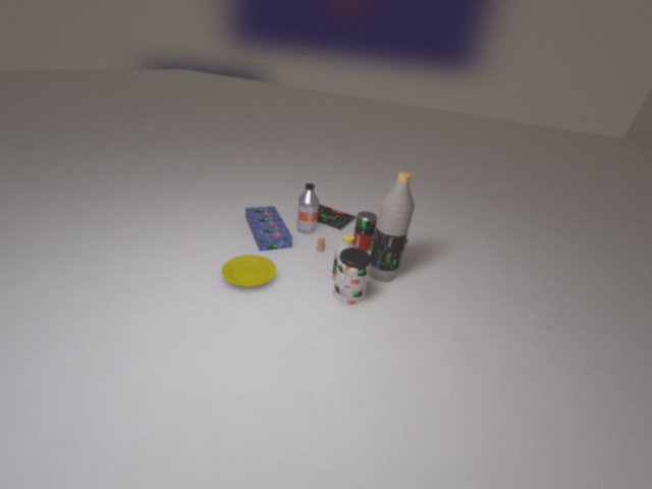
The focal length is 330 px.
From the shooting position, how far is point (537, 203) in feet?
5.555

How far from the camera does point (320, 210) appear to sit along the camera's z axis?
131.4 cm

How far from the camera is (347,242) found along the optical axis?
0.875 meters

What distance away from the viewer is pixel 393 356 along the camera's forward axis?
2.370 ft

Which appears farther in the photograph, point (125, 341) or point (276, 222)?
point (276, 222)

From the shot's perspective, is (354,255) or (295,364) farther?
(354,255)

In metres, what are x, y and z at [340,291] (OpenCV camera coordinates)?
(0.038, 0.121, 0.839)

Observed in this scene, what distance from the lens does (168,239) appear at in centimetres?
103.0

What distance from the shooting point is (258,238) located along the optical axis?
1020 millimetres

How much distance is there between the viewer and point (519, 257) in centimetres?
117.3

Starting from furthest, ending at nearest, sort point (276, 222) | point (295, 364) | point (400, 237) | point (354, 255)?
1. point (276, 222)
2. point (400, 237)
3. point (354, 255)
4. point (295, 364)

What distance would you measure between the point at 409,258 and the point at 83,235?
102.0 centimetres

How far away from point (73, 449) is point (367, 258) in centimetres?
64.2

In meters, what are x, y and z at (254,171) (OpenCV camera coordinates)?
(-0.362, -0.367, 1.655)

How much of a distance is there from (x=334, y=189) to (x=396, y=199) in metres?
0.741

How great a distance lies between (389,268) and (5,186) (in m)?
1.433

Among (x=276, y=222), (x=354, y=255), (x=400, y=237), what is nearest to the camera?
(x=354, y=255)

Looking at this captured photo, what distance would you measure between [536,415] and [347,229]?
77.0 cm

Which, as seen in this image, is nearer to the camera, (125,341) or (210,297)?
(125,341)

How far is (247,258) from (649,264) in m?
1.469

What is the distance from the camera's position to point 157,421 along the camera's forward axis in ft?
1.801

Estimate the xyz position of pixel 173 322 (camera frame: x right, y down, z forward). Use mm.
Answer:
(-343, 175, 739)

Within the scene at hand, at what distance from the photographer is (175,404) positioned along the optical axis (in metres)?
0.576
